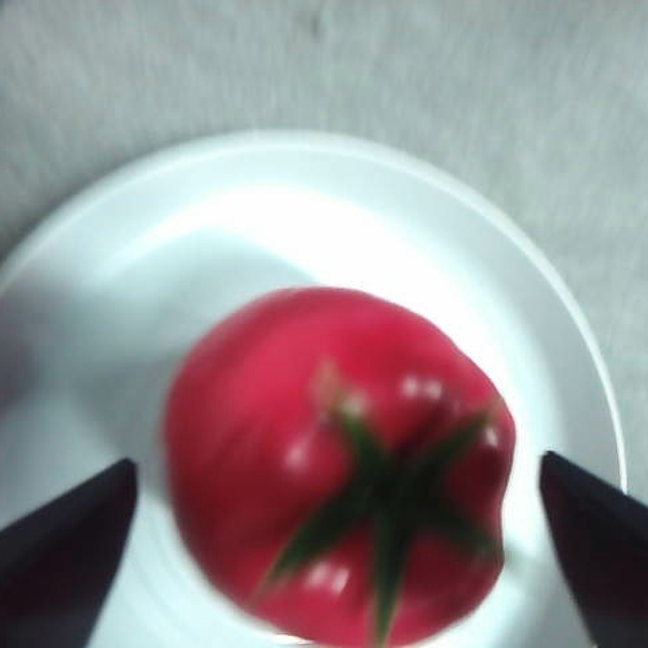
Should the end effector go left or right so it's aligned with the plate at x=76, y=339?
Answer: left
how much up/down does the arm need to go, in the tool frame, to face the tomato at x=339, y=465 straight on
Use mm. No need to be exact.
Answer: up: 9
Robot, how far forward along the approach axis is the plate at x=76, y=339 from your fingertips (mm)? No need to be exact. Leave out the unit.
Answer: 48
